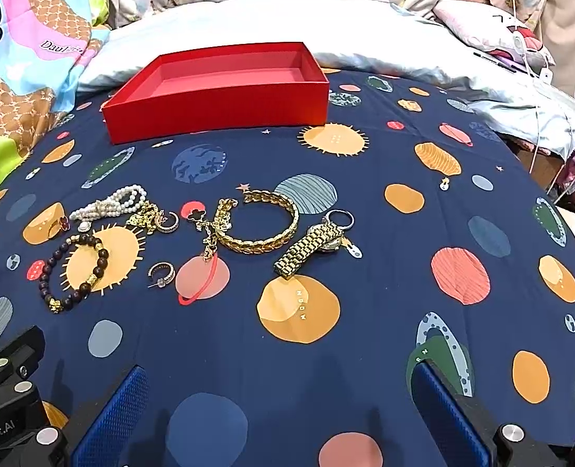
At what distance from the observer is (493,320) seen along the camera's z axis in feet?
0.563

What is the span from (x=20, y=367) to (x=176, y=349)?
87mm

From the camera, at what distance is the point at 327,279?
0.639 ft

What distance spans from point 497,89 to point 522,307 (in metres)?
0.537

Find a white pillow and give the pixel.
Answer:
(259,24)

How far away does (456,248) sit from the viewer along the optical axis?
0.215m

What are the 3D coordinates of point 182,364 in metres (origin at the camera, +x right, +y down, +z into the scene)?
(-0.056, 0.068, 0.154)

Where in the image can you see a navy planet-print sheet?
(333,344)

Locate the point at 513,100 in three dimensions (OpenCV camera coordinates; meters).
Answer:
(0.457, -0.290, 0.507)

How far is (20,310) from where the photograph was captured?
17.1 centimetres

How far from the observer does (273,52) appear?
0.476 meters

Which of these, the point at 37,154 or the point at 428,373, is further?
the point at 37,154

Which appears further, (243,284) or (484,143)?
(484,143)

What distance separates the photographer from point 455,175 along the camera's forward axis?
28.4cm

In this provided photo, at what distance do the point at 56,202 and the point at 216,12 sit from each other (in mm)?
953

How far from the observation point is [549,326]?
0.545ft

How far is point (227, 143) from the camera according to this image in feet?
1.004

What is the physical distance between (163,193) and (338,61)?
399 millimetres

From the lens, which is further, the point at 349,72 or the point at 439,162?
the point at 349,72
